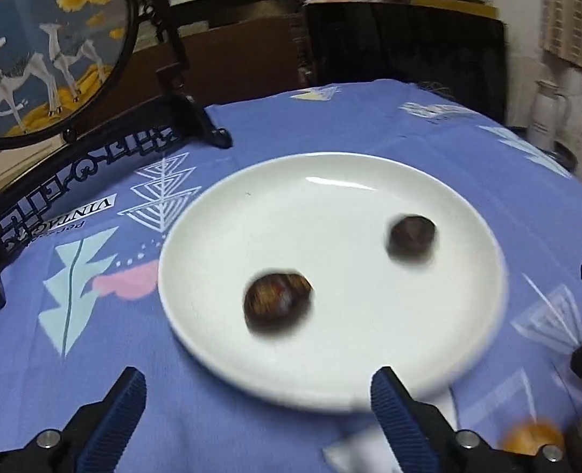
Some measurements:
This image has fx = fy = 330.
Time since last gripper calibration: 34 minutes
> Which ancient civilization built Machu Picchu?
The Inca
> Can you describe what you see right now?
A large white dish holding two small dark brown objects sits on a blue patterned cloth, with a decorative round piece on a black stand behind it and my gripper's fingers at the bottom.
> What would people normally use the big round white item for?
Serving or holding food
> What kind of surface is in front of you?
A table with a blue patterned tablecloth
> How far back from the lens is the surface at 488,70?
1.266m.
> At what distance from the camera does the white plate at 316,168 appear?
0.333m.
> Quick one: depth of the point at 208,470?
0.147m.
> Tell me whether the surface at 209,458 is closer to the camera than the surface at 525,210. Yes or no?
Yes.
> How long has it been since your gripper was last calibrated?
It has been 34 minutes since my gripper was last calibrated.
